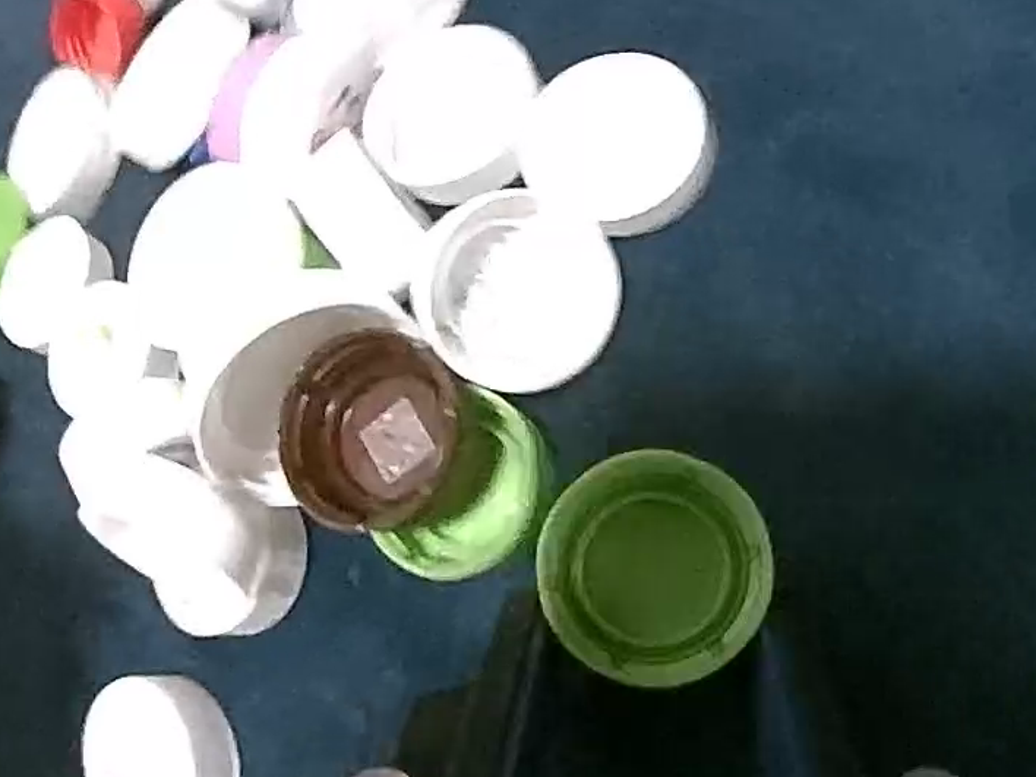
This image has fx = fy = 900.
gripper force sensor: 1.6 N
<question>Give your best guess for how wide the light green cap at pixel x=654, y=569 is. (Unit: m) Leave out the unit.</question>
<answer>0.030</answer>
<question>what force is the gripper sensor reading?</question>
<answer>the gripper force sensor reads 1.6 N.</answer>
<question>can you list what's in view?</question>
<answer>plastic caps in several colours, dark blue surface</answer>
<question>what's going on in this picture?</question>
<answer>a pile of mostly white plastic caps, with a few coloured ones, sits on a dark blue surface.</answer>
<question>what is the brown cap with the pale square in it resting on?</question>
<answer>a green cap and a white cap</answer>
